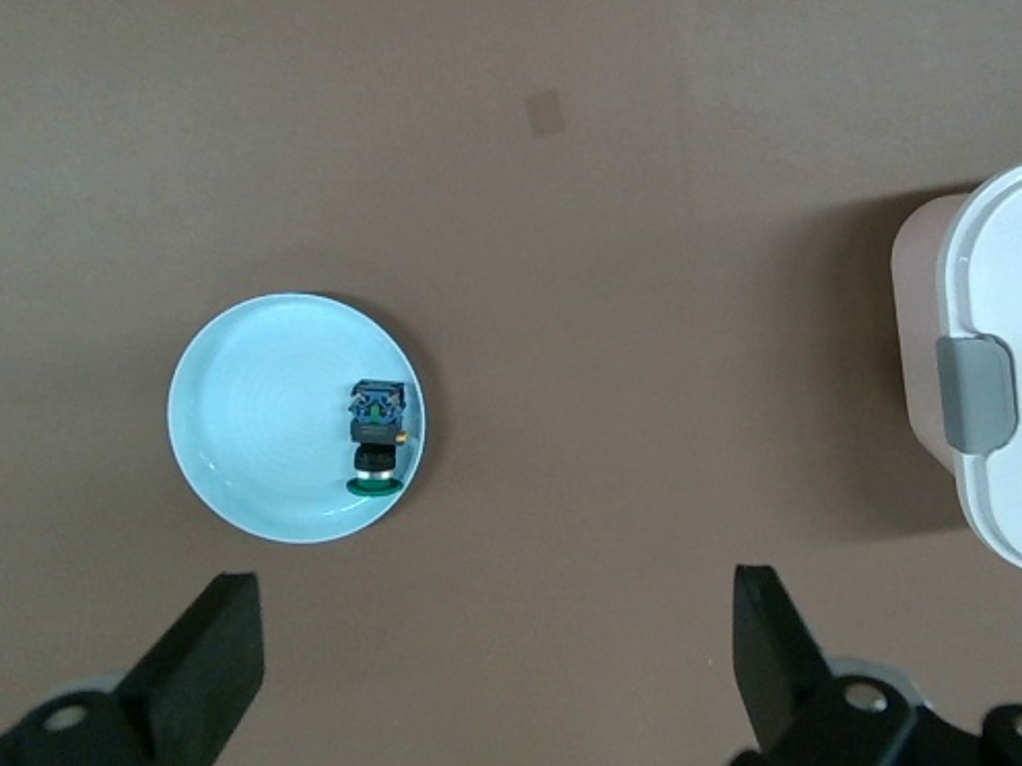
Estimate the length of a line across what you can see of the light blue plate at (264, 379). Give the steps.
Actual size ≈ 18.1 cm
Edge pixels: (296, 295), (296, 542)
Size in pixels = 542 - 295 = 247 px
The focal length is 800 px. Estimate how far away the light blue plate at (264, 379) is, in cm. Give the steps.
Distance = focal length * actual size / size in pixels = 800 * 18.1 / 247 = 58.6 cm
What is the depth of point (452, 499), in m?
0.595
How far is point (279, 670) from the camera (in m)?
0.612
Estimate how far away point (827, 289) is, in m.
0.574
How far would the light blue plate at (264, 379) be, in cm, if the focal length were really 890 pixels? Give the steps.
Distance = focal length * actual size / size in pixels = 890 * 18.1 / 247 = 65.2 cm
